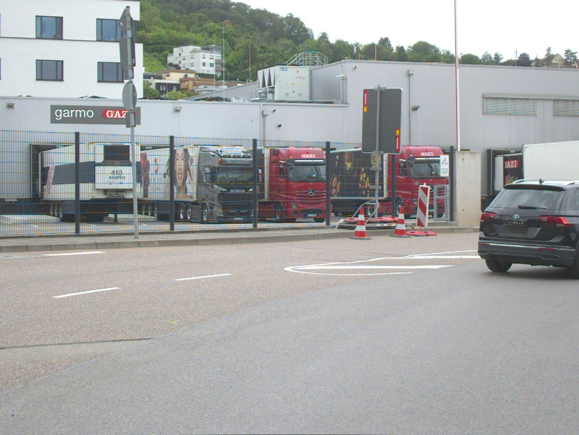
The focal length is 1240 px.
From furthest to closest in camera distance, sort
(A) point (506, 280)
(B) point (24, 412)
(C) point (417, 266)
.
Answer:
(C) point (417, 266) → (A) point (506, 280) → (B) point (24, 412)

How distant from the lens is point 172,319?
13.5 m

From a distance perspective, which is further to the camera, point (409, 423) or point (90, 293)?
point (90, 293)

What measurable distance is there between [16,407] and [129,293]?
7.62 m

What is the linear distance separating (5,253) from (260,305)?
25.7 ft

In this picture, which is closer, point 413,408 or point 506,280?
point 413,408

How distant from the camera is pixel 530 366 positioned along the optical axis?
11029mm

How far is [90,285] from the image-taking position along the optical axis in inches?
658

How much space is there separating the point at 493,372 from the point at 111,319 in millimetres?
4414

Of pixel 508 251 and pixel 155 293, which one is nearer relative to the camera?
pixel 155 293

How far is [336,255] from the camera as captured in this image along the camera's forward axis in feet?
78.0

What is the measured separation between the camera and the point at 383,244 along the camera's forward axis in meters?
27.3

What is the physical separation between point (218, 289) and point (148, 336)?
15.3ft

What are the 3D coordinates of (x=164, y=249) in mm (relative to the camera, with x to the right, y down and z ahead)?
(-2385, 603, 23693)

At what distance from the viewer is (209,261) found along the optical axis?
2139cm

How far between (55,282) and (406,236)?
47.0ft

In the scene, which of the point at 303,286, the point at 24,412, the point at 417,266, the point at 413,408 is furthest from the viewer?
the point at 417,266

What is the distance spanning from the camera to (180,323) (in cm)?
1318

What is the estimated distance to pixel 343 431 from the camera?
7.96 m

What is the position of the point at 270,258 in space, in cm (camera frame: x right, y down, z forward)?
(-35, 74, 2264)

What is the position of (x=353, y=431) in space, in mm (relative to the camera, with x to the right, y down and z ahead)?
(417, 1382, 8068)

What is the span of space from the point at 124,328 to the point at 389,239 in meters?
16.8

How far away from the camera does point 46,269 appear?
18.9 m
